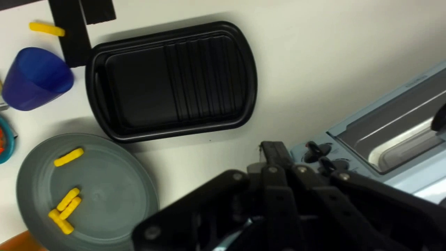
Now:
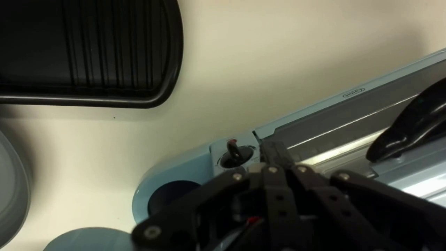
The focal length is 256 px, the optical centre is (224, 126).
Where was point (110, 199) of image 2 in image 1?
hidden
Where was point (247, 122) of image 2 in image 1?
[321, 126]
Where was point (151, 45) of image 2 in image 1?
[231, 79]
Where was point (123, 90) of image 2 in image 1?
[215, 118]
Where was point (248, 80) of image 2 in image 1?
[314, 91]
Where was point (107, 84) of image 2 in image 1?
[203, 115]
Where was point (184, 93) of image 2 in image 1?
[262, 112]
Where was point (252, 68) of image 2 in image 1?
[316, 80]
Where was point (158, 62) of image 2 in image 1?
[238, 91]
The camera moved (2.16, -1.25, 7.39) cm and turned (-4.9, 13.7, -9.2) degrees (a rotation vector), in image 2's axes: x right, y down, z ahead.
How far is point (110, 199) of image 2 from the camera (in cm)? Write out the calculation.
Match in image 1: hidden, so can't triangulate
Estimated depth: about 39.0 cm
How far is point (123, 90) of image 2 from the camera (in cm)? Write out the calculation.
Match in image 1: (215, 118)
Lens distortion: small
Without the rotation = (215, 118) rotated by (4.9, -13.7, 9.2) degrees = (155, 89)
Parallax in x = 155 - 123 = 32 px
Pixels from centre = 155 - 224 = -69 px
Depth = (focal length * move right - pixels from centre * move ahead) / parallax = (256 * 2.16 - (-69) * 7.39) / 32 = (552.96 - (-509.91)) / 32 = 1062.87 / 32 = 33.2 cm
